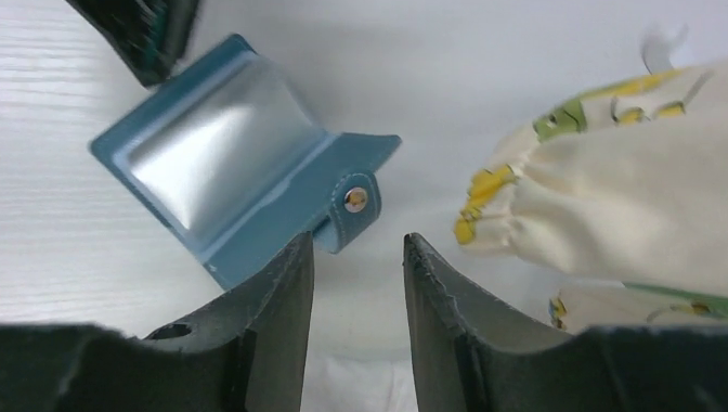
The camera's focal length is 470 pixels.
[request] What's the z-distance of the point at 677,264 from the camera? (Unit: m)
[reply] 0.15m
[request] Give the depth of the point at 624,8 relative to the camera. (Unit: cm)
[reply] 38cm
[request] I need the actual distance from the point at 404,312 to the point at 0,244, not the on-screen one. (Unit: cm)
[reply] 22cm
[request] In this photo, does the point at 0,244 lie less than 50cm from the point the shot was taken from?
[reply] yes
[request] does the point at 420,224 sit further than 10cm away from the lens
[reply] yes
